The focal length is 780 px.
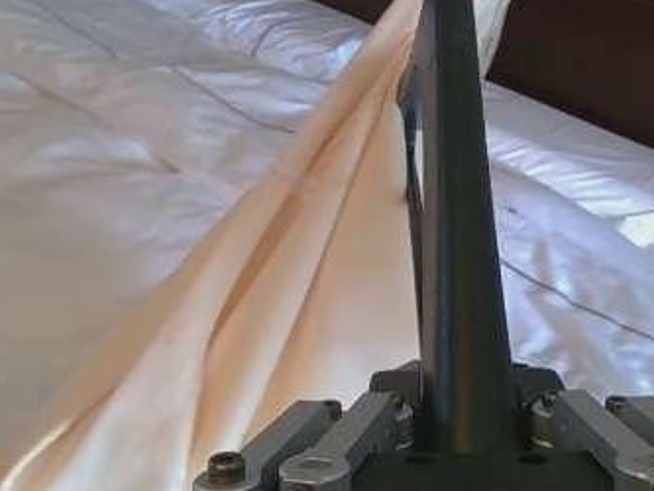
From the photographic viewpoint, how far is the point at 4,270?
0.862m

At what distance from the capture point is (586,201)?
1402mm

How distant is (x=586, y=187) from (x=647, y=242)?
15.4 centimetres

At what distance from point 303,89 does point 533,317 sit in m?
0.651

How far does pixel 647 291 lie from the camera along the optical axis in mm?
1056

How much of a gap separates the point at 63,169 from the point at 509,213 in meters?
0.637

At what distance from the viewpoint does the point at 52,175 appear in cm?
104.6

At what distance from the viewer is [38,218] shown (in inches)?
37.58

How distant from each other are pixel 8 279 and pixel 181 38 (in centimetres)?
87.2

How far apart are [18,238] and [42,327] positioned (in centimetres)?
15.4

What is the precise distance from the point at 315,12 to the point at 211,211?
1125 millimetres

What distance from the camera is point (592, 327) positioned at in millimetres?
978

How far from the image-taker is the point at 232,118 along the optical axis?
1.254 m

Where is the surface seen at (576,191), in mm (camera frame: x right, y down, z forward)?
(470, -101, 1414)

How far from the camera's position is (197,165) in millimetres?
1153

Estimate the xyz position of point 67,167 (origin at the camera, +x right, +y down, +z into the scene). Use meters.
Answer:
(-0.344, -0.105, 1.077)

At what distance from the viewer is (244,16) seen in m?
1.900

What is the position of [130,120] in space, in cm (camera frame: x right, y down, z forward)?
(-30.0, -19.3, 122.6)
